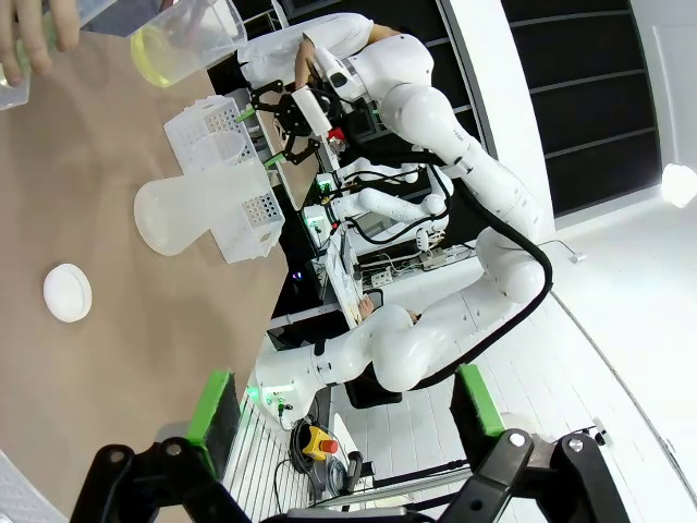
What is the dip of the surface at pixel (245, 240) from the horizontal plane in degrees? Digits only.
86
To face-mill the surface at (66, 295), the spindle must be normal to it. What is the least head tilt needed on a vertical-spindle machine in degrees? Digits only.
2
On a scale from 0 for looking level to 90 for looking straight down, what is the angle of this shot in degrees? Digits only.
8
